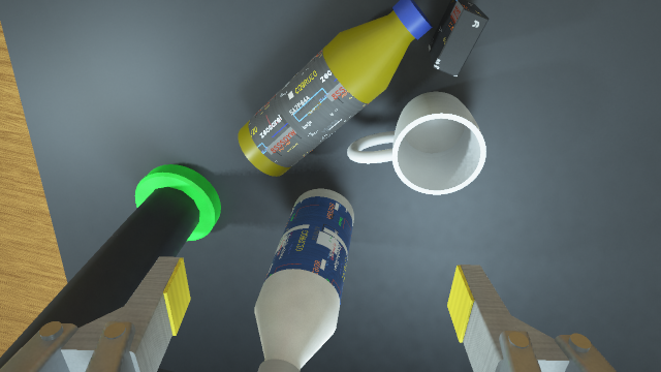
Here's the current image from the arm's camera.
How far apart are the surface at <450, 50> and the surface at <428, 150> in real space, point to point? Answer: About 12.2 cm
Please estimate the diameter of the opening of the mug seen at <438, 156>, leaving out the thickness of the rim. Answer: About 6.3 cm
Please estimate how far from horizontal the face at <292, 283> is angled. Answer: About 88 degrees
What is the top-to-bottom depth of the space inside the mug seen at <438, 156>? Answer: About 5.9 cm
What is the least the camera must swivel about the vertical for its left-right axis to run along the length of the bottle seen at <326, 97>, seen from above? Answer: About 44 degrees
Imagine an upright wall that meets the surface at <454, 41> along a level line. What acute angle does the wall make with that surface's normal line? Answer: About 1 degree
